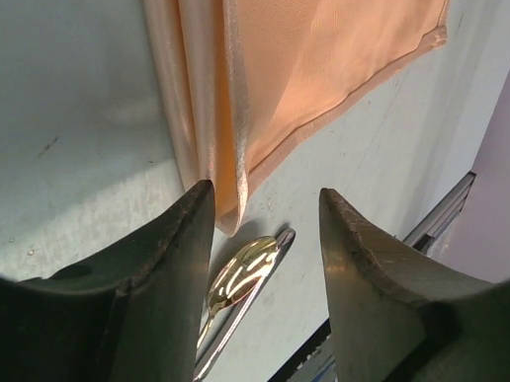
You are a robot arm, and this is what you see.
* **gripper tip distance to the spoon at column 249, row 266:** 0.08 meters
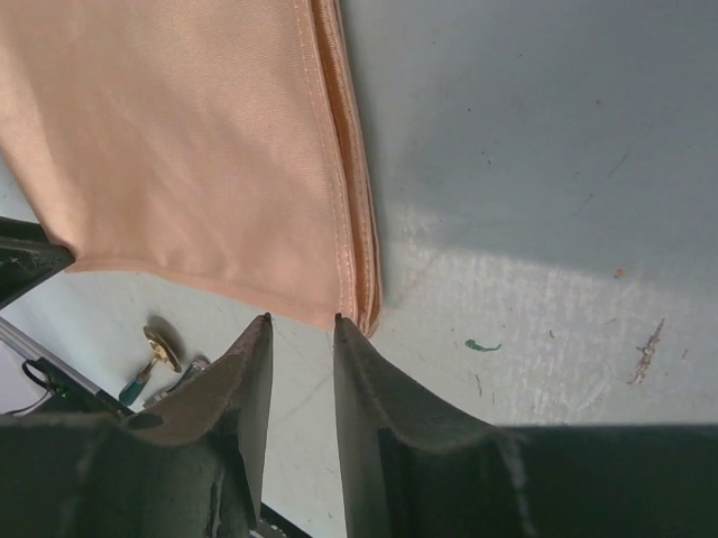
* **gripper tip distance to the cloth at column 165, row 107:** 0.11 meters
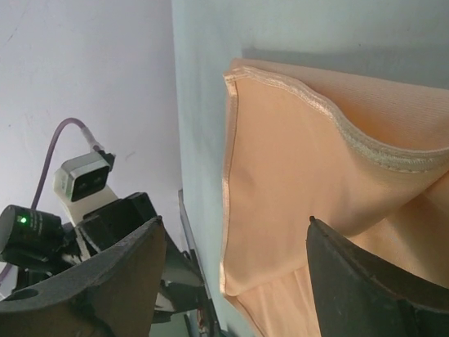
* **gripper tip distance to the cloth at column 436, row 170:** 0.08 meters
